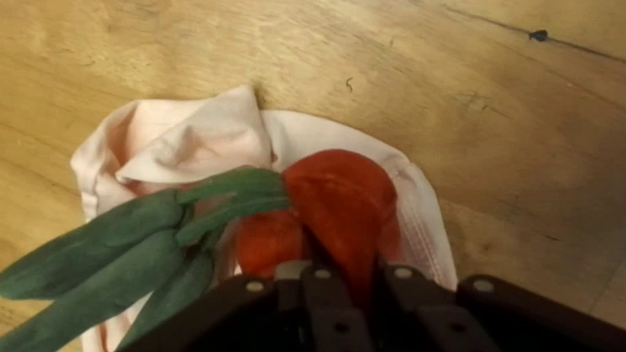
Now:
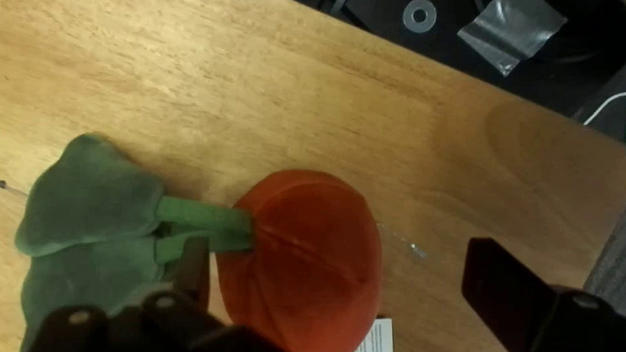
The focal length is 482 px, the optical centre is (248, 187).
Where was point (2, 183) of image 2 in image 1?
[542, 35]
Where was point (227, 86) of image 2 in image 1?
out of view
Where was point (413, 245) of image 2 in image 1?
out of view
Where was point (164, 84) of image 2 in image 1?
out of view
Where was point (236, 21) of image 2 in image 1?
out of view
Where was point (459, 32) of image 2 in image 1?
out of view
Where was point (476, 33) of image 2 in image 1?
out of view
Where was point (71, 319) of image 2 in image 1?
on the gripper
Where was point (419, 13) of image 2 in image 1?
out of view
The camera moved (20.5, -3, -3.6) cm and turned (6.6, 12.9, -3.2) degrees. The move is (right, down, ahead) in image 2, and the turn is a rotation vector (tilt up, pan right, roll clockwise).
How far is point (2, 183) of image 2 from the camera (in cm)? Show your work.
Same point in image 1: (542, 35)
Lens distortion: small
Corrected for the turn = (542, 35) rotated by (-6.6, -12.9, 3.2) degrees = (409, 118)
Parallax in x = 409 - 2 = 407 px
Pixels from centre = 409 - 248 = 161 px
Depth = (focal length × move right - pixels from centre × move ahead) / parallax = (482 × 20.5 - 161 × (-3.6)) / 407 = (9881 - (-579.6)) / 407 = 10460.6 / 407 = 25.7 cm
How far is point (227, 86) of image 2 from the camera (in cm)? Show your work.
Same point in image 1: out of view, so can't triangulate
Estimated depth ≈ 24.6 cm
